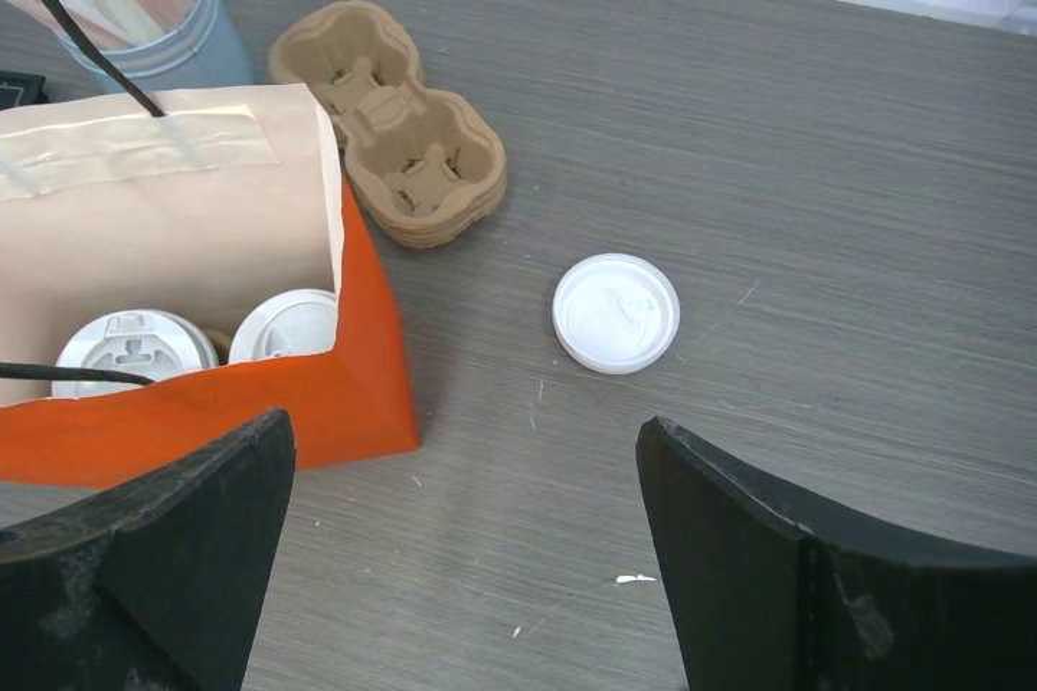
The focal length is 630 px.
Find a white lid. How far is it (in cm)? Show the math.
Position in the image: (617, 301)
Edge pixels: (553, 313), (679, 313)
Size in pixels = 679 - 553 = 126 px
Physical size ~ 9.2 cm
Distance = focal length * physical size / size in pixels = 630 * 9.2 / 126 = 46.0 cm
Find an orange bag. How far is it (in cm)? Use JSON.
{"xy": [108, 209], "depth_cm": 30.2}
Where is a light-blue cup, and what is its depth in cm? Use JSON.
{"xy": [193, 58], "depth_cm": 41.4}
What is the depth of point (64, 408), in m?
0.215
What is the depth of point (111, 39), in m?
0.382
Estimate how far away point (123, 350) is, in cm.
35.8
